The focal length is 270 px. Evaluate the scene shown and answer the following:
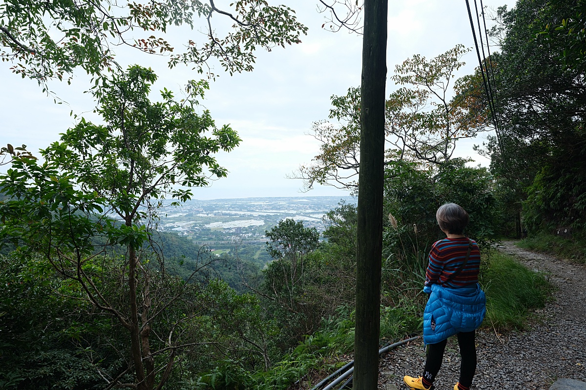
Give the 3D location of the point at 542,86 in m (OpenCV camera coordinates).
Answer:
(6.72, -2.94, 7.19)

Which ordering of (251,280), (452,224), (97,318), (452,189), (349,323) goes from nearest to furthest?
(452,224)
(349,323)
(452,189)
(97,318)
(251,280)

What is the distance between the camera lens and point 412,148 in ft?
35.5

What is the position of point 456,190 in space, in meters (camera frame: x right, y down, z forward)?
(2.67, -0.08, 4.34)

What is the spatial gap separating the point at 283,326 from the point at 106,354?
4923 mm

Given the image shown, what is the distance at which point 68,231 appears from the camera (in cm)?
272

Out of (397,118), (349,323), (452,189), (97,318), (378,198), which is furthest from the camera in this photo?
(397,118)

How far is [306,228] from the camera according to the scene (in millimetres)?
11195

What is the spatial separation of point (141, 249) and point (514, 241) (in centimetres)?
1680

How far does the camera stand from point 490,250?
5.57m

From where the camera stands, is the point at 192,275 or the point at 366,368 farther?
the point at 192,275

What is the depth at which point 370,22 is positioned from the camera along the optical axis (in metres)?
1.57

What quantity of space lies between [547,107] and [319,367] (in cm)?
952

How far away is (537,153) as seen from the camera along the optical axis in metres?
8.77

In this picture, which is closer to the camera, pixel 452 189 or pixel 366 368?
pixel 366 368

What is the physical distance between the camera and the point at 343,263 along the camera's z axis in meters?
8.26

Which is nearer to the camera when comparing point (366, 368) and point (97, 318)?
point (366, 368)

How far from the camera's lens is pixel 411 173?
4.60 meters

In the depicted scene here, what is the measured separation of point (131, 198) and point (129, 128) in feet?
6.10

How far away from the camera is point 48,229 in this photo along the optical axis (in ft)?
8.41

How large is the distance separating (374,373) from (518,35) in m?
10.2

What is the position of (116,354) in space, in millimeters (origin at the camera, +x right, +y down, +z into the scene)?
(-3806, 3448, 5750)

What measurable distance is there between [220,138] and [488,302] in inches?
203
